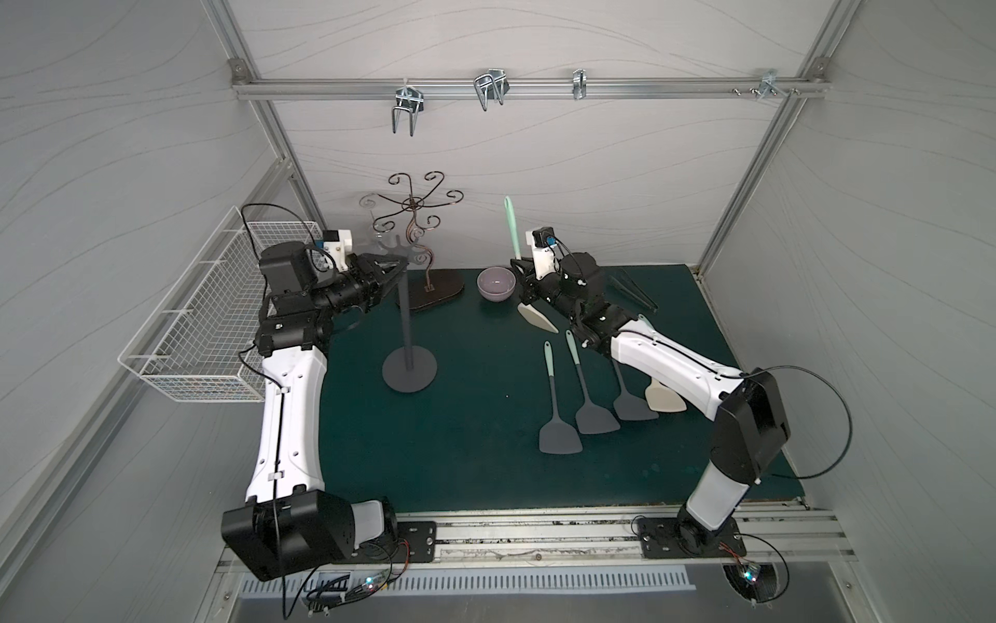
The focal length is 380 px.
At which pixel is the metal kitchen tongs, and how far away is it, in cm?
(654, 307), 114.3 cm
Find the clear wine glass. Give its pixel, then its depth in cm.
(368, 201), 93.7 cm
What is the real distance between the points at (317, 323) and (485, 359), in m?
0.560
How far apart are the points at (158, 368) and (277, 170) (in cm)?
52.9
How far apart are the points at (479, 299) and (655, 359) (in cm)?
68.2
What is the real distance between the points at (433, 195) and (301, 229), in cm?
42.4
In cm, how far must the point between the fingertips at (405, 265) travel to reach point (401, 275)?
2.2
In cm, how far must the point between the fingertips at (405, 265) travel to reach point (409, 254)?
2.3
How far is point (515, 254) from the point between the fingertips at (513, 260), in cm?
2.4
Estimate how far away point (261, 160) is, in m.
0.856
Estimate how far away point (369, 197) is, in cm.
93.8
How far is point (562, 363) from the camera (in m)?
1.014
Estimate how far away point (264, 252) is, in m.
0.531
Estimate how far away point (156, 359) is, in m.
0.570
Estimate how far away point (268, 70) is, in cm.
80.8
